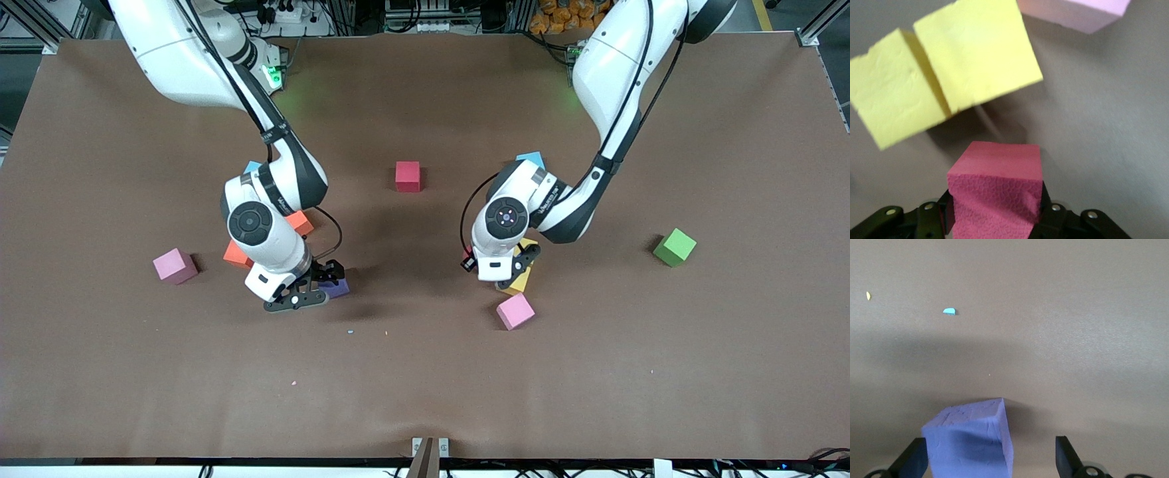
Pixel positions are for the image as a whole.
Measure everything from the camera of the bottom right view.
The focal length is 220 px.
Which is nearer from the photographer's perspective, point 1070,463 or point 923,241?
point 1070,463

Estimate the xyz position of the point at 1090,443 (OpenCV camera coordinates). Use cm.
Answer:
(8.4, 8.9, 22.7)

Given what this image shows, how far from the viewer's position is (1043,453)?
0.749 feet

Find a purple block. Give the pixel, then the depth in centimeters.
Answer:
[971,450], 16.9 centimeters

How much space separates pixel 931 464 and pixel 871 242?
8.77 inches

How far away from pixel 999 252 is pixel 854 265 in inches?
5.91

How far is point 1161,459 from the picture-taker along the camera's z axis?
226mm

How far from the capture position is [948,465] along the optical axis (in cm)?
17.0

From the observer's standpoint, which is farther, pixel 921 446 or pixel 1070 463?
pixel 921 446

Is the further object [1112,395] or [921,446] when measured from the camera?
[1112,395]

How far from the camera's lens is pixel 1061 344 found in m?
0.222

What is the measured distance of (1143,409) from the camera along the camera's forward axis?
0.224m

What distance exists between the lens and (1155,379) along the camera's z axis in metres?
0.222

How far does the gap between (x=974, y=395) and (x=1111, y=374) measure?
14.2cm

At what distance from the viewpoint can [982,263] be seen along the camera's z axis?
21.9 centimetres

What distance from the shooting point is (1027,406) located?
226mm

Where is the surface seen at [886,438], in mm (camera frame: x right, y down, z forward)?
(-132, 85, 229)

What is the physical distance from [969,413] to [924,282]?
5.46 inches
